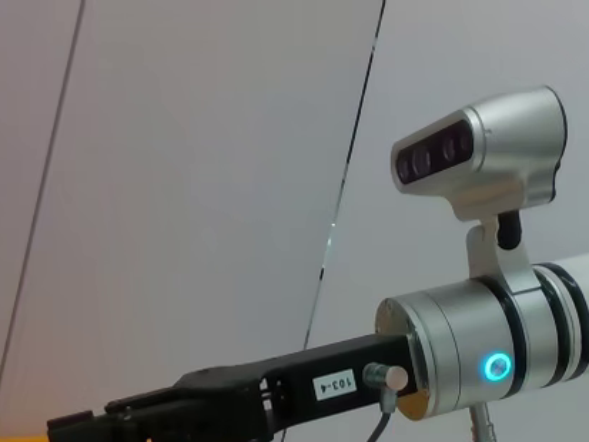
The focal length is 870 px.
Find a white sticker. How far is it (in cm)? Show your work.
Position in the image: (338, 384)
Edges: (315, 390), (354, 379)
Span in pixels = sqrt((354 - 315)^2 + (390 - 379)^2) = 41 px
Physical span ≈ 1.8 cm
Distance from the camera = focal length * physical span / span in pixels = 870 * 1.8 / 41 = 38.2 cm
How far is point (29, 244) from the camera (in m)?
0.515
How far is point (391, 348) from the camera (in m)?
0.391
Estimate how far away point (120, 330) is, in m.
0.612
